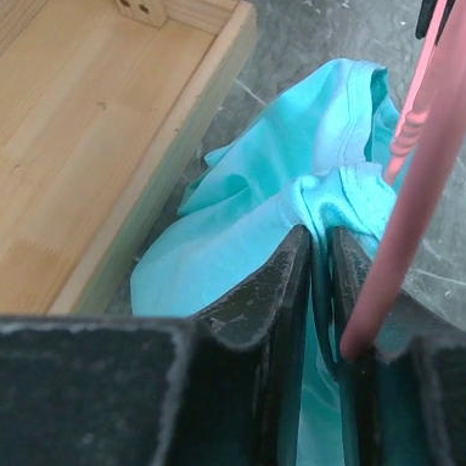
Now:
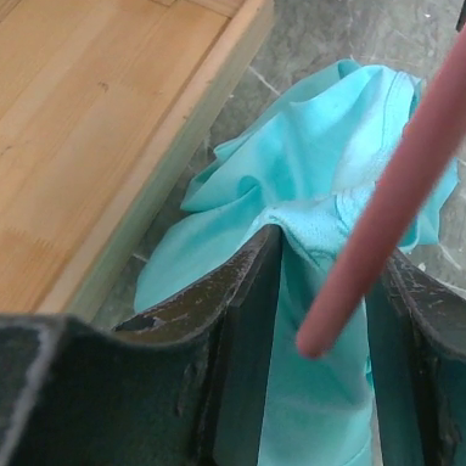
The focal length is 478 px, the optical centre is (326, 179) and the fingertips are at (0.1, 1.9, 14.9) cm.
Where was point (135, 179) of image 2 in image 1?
[134, 189]
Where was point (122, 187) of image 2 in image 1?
[121, 197]
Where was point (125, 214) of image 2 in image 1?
[125, 221]
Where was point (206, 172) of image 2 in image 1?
[199, 178]
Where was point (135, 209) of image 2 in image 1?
[134, 216]
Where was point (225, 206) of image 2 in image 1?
[216, 205]
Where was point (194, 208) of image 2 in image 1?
[187, 211]
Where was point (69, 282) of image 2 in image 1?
[76, 287]
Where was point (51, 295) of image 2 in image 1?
[60, 299]
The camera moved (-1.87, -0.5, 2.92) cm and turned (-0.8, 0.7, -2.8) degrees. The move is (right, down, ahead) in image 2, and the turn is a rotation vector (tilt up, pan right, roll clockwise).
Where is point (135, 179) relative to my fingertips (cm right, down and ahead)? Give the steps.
Match in image 1: (134, 189)
Lens distortion: small
With the camera's turn undone = (134, 189) rotated by (0.8, -0.7, 2.8) degrees = (127, 173)
Parallax in x = 127 − 135 = -8 px, too small to triangulate
Depth by eye ≈ 33.9 cm
Right of the camera = (x − centre x) × depth / focal length = (135 − 326) × 33.9 / 478 = -13.5 cm
Down from the camera = (y − centre y) × depth / focal length = (179 − 179) × 33.9 / 478 = 0.0 cm
From the fingertips = (right, down, depth) − fingertips = (-13.5, 0.0, 33.9) − (0.1, 1.9, 14.9) = (-13.6, -1.9, 19.0) cm
Would closing now pinch that exact spot? no
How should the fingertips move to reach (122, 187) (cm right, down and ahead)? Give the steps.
Match in image 1: (121, 197)
Lens distortion: small
With the camera's turn undone = (121, 197) rotated by (0.8, -0.7, 2.8) degrees = (114, 180)
Parallax in x = 114 − 122 = -8 px, too small to triangulate
Depth by eye ≈ 33.6 cm
Right of the camera = (x − centre x) × depth / focal length = (122 − 326) × 33.6 / 478 = -14.3 cm
Down from the camera = (y − centre y) × depth / focal length = (187 − 179) × 33.6 / 478 = 0.6 cm
From the fingertips = (right, down, depth) − fingertips = (-14.3, 0.6, 33.6) − (0.1, 1.9, 14.9) = (-14.4, -1.3, 18.7) cm
Would closing now pinch that exact spot? no
